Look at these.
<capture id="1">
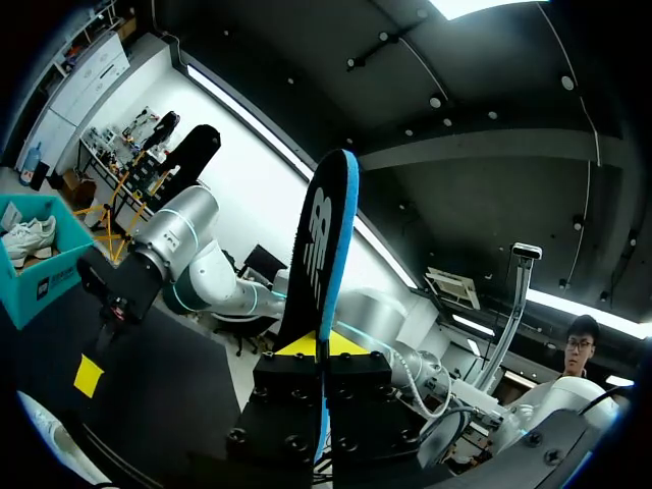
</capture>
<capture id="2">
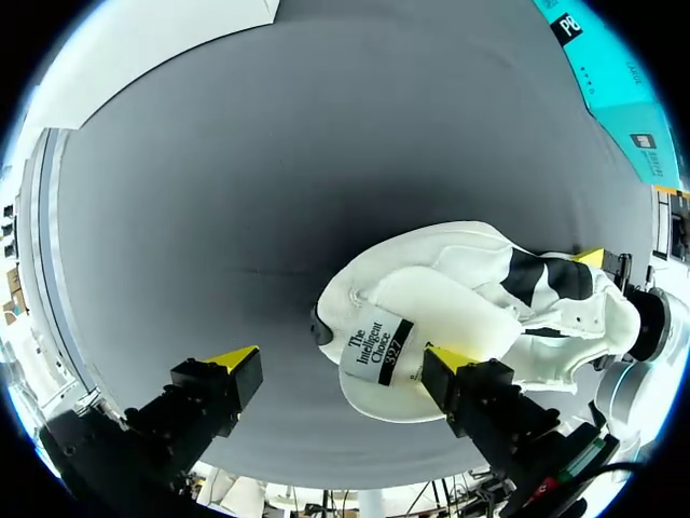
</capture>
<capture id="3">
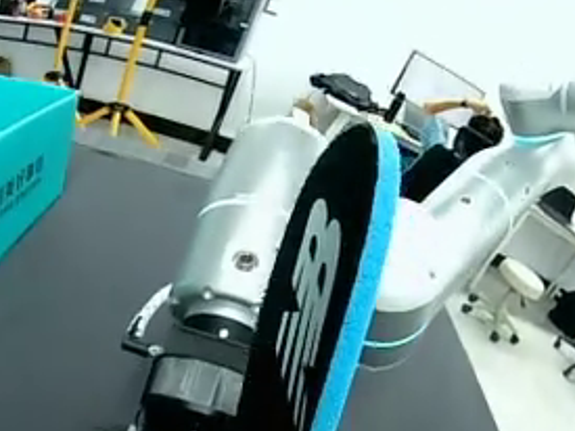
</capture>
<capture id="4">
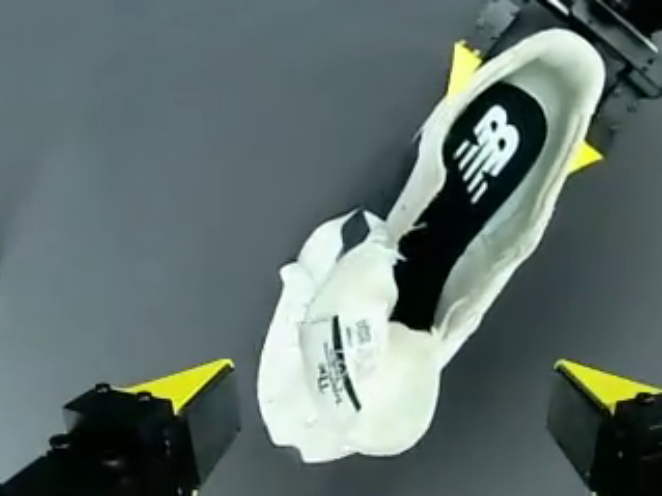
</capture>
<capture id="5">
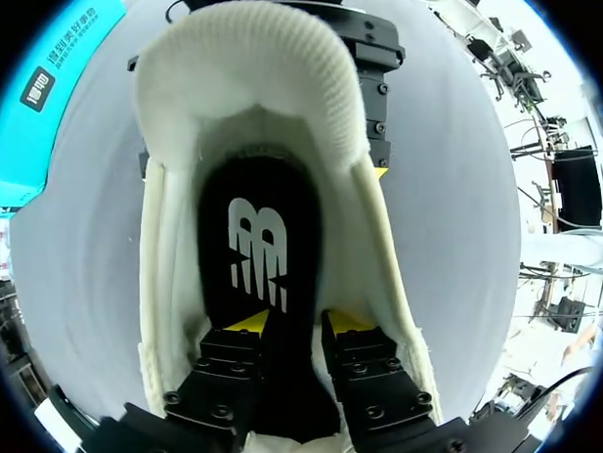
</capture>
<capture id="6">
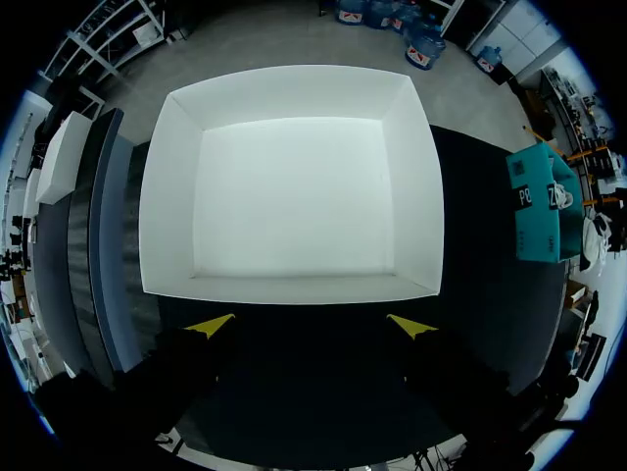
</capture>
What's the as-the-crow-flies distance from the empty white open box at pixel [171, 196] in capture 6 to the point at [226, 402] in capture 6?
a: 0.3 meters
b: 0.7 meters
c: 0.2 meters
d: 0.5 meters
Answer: d
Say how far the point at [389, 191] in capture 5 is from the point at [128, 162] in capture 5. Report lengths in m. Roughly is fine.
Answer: 0.2 meters.
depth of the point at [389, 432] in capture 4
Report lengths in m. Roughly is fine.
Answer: 0.2 meters.
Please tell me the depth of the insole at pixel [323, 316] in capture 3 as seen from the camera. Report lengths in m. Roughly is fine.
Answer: 0.1 meters.
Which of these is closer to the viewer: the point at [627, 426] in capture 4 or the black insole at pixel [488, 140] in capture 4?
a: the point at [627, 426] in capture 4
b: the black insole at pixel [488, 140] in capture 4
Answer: a
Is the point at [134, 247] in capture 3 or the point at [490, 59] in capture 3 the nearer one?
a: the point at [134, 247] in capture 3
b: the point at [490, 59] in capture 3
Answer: a
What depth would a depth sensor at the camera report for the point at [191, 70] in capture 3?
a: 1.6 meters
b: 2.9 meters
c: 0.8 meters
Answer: b
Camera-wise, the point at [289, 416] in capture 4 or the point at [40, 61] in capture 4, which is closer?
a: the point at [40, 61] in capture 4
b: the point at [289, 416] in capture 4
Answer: b
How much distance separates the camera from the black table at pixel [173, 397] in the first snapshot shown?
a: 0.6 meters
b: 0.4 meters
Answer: b
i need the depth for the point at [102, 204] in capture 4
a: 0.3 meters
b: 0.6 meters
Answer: a
